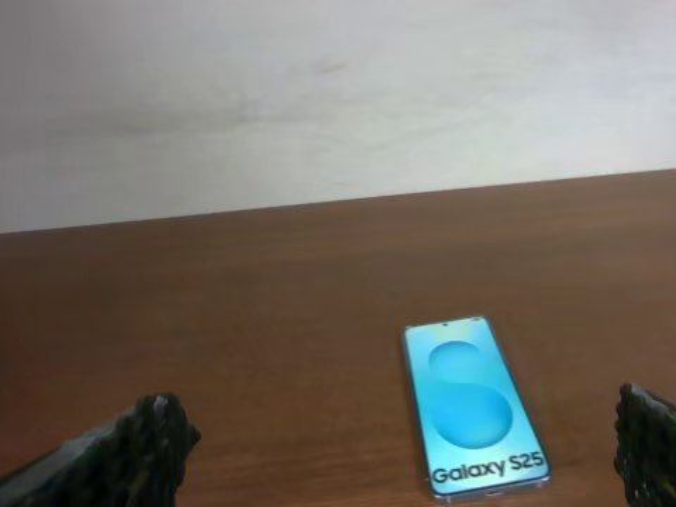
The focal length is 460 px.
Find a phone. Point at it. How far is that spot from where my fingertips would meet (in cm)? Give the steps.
Where the fingertips would meet: pixel (401, 416), depth ≈ 9.5 cm
Phone: pixel (485, 457), depth ≈ 26.7 cm
Forward = object depth - fingertip depth = 26.7 - 9.5 = 17.2 cm
Right of the fingertips ≈ 4.7 cm
Down from the fingertips ≈ 8.5 cm
Straight-line distance = sqrt(forward^2 + right^2 + down^2) = sqrt(17.2^2 + 4.7^2 + 8.5^2) = 19.8 cm
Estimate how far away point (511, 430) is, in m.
0.280
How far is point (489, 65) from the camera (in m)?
0.557
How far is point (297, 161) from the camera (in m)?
0.606
